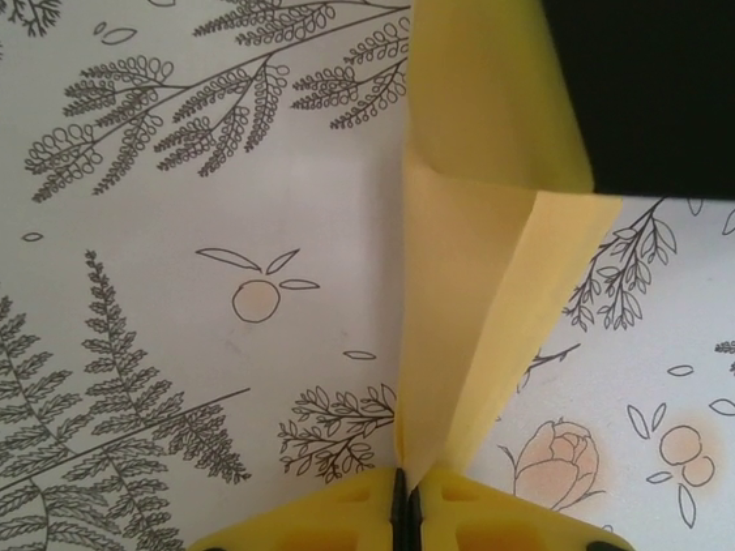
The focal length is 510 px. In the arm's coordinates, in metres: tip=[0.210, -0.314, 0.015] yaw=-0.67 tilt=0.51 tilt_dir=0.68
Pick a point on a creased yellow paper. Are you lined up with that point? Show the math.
Creased yellow paper: pixel (478, 303)
Where the gripper would land: (406, 486)
Gap right in the picture ≈ 0.012 m
Gap up in the picture ≈ 0.034 m
Picture right, in the arm's axes = (cos(yaw), sin(yaw)) = (cos(-0.67), sin(-0.67)) = (0.784, -0.621)
Picture up, in the arm's axes = (-sin(yaw), cos(yaw)) = (0.621, 0.784)
Move = gap right × picture right + gap up × picture up = 0.012 × (0.784, -0.621) + 0.034 × (0.621, 0.784) = (0.031, 0.019) m
New position = tip + move = (0.210, -0.314) + (0.031, 0.019) = (0.241, -0.295) m
Length of the move = √(0.031² + 0.019²) = 0.036 m
Lined up (within 0.02 m)? 0.036 ≥ 0.02, so no
